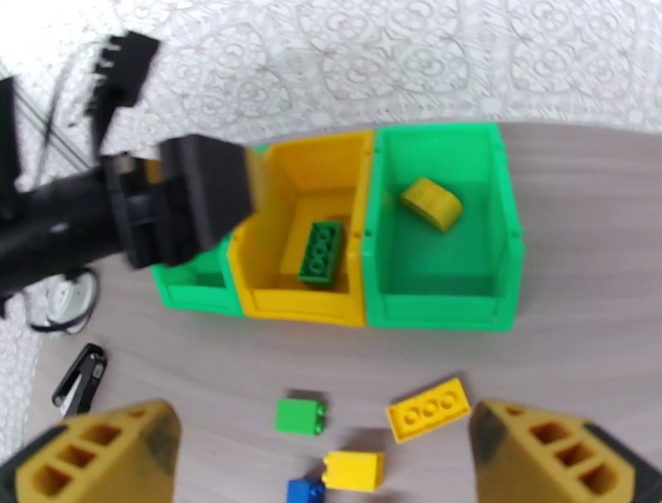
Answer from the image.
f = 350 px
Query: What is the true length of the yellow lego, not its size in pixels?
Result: 0.059 m
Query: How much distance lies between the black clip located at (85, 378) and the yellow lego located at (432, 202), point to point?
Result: 0.503 m
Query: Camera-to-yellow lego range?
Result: 0.324 m
